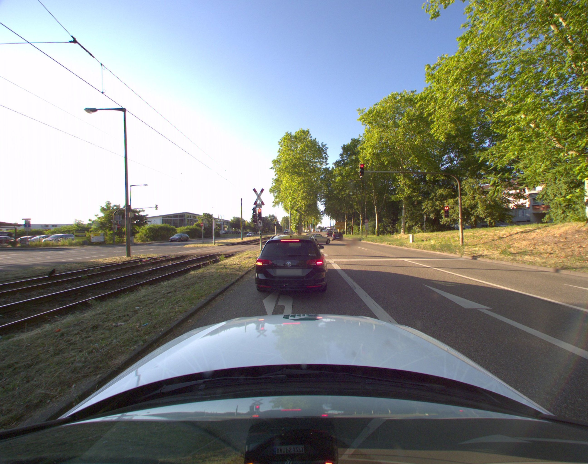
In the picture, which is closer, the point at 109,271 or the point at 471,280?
the point at 471,280

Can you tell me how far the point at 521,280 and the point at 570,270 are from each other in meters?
2.77

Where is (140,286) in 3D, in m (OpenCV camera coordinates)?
(-4.70, 1.65, 6.55)

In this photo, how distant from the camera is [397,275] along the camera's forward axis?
7405 millimetres

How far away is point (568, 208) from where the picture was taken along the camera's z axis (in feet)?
54.7

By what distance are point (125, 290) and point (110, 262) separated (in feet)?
28.0

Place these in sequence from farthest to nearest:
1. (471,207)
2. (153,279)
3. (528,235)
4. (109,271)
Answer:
1. (471,207)
2. (528,235)
3. (109,271)
4. (153,279)

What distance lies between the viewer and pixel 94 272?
32.8 ft

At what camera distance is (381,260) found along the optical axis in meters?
11.4

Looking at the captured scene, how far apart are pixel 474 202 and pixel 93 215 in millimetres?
55729

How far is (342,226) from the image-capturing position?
67.3 metres

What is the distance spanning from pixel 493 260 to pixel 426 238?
40.4ft

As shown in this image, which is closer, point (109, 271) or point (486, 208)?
point (109, 271)

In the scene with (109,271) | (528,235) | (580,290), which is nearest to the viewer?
(580,290)

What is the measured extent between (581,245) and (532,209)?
43597 mm

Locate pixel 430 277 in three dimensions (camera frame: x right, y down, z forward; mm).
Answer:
(4281, 1485, 7088)

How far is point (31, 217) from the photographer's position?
2929cm

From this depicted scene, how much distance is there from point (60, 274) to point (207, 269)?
6.66 meters

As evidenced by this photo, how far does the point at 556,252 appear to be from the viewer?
10.1 metres

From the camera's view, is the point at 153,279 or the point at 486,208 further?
the point at 486,208

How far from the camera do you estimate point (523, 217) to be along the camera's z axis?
49.4 metres

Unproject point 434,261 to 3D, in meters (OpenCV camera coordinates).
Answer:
(6.56, 1.48, 10.56)

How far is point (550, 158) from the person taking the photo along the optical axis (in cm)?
1489
